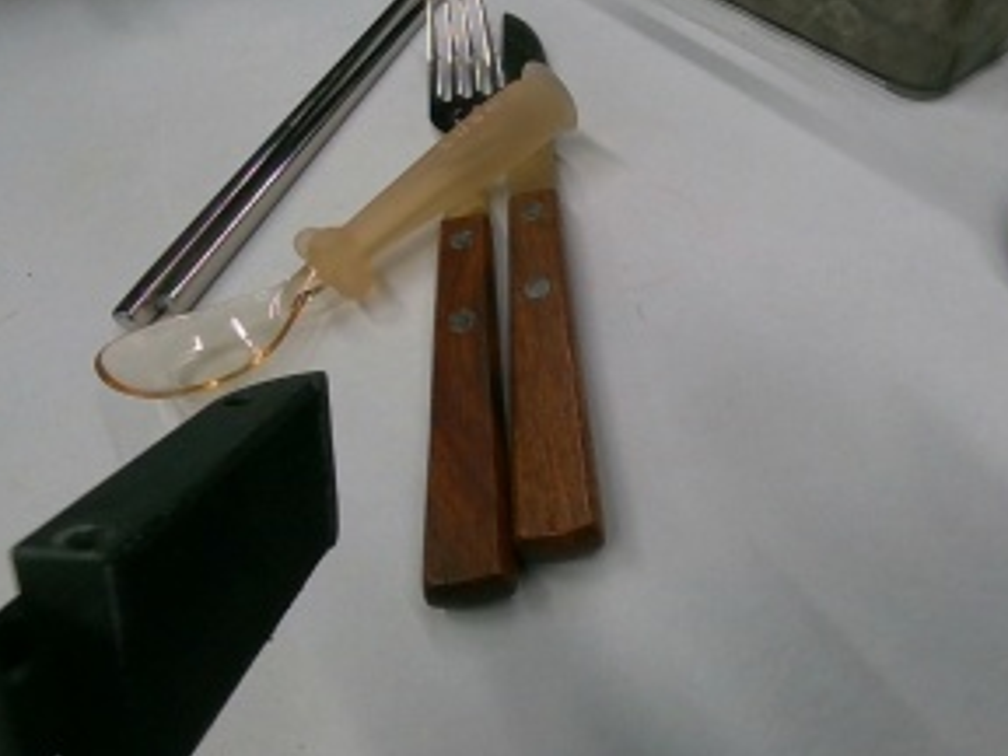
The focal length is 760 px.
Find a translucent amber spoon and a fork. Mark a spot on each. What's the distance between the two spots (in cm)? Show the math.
Translucent amber spoon: pixel (204, 348), depth: about 17.1 cm
Fork: pixel (470, 568), depth: about 13.1 cm
Gap in the image plane: about 7.7 cm
Depth gap = 17.1 - 13.1 = 4.0 cm
Distance = sqrt(gap in the image plane^2 + depth gap^2) = sqrt(7.7^2 + 4.0^2) = 8.7 cm
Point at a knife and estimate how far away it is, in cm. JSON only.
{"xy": [554, 477], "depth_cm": 13.9}
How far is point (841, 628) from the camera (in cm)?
12.8
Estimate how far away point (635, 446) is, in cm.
15.4
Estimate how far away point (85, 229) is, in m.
0.217
